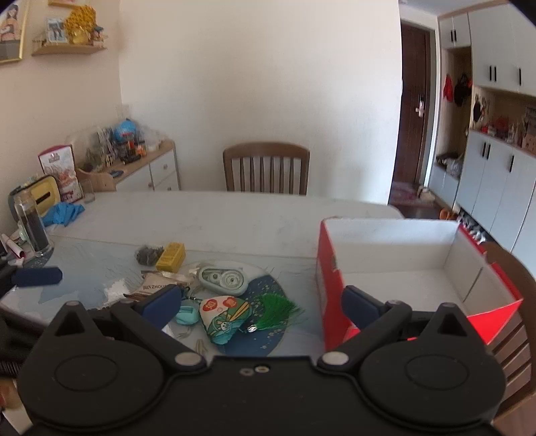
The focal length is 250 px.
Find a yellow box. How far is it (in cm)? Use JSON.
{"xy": [170, 256], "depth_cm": 44.4}
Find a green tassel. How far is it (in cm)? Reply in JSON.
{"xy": [276, 311], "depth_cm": 36.6}
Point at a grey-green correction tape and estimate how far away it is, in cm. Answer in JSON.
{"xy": [222, 277], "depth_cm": 40.6}
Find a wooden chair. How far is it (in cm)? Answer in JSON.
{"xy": [267, 150], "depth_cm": 126.1}
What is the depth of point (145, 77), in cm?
116.0
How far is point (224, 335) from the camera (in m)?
0.299
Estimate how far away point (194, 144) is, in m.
1.363
